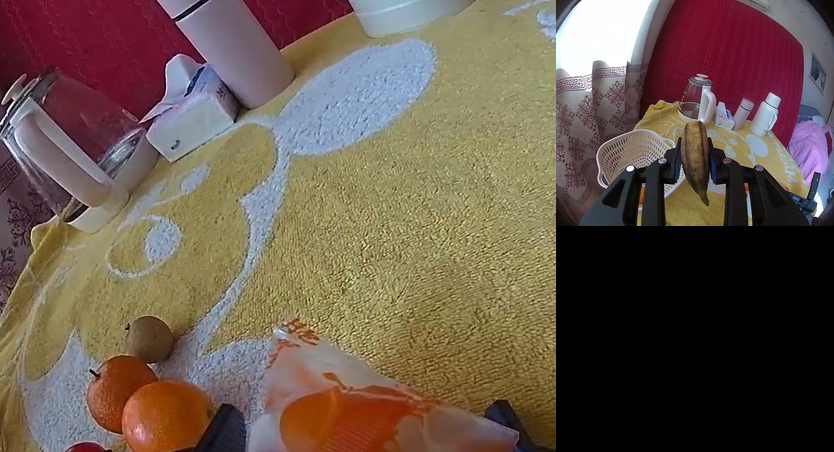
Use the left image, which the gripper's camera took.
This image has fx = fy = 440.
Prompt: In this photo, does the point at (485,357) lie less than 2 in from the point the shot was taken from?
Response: No.

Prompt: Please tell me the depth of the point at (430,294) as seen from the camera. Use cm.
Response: Around 14.9 cm.

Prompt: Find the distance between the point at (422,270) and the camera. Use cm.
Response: Around 15.9 cm.

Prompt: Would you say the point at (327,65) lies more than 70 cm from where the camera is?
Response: No.

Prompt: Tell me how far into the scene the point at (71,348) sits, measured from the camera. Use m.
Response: Around 0.325 m.

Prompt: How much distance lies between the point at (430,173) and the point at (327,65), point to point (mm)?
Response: Around 220 mm.

